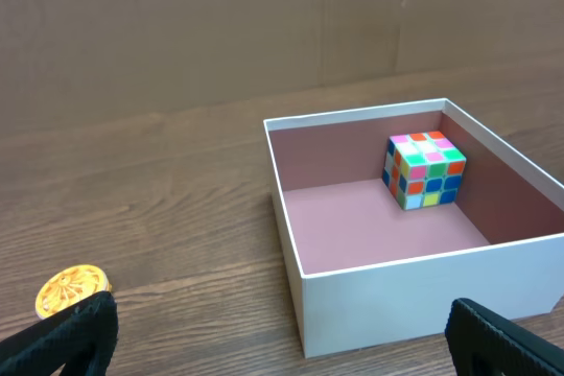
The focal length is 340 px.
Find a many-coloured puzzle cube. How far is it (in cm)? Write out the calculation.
Position in the image: (425, 162)
Endpoints: (383, 174), (464, 165)
Size in the image = √((464 - 383)² + (174 - 165)²) = 81 px
Physical size ≈ 8.1 cm
Depth = focal length × physical size / size in the image = 340 × 8.1 / 81 = 34.0 cm
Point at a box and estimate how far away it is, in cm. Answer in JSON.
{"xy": [497, 249], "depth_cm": 18.7}
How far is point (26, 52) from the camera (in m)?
0.468
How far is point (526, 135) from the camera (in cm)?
45.0
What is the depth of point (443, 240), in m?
0.313
